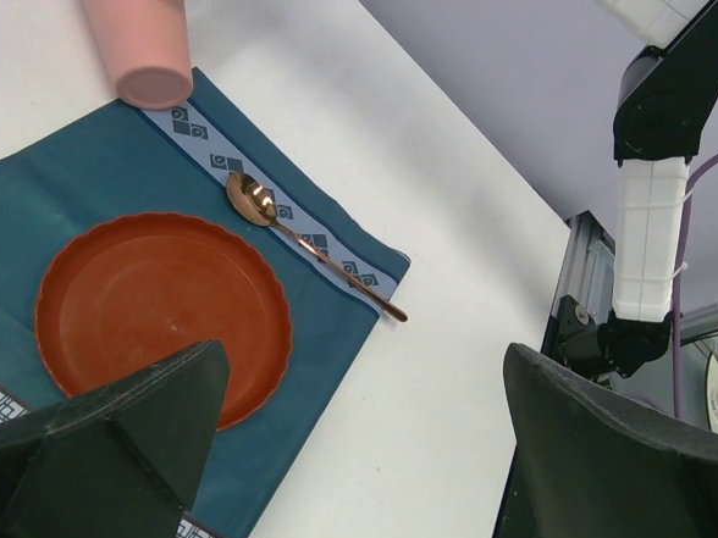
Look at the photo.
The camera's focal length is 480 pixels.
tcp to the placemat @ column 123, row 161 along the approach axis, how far Around 24.5cm to go.
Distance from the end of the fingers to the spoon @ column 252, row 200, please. Distance is 31.1cm.
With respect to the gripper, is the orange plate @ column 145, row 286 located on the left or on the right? Should be left.
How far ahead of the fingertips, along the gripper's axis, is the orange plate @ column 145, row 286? About 14.8cm, forward only.
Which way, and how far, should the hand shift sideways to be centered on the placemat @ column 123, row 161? Approximately 20.6cm left.
